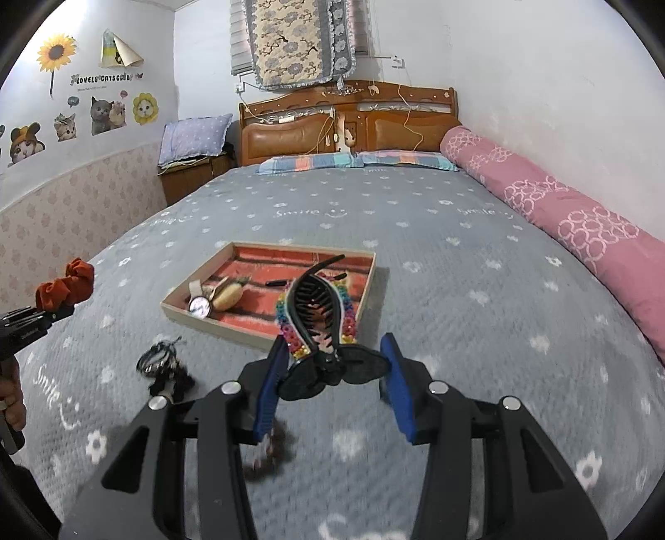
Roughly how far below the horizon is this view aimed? 32°
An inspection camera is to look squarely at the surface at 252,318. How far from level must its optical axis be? 89°
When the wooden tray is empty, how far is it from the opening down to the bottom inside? 2.7 cm
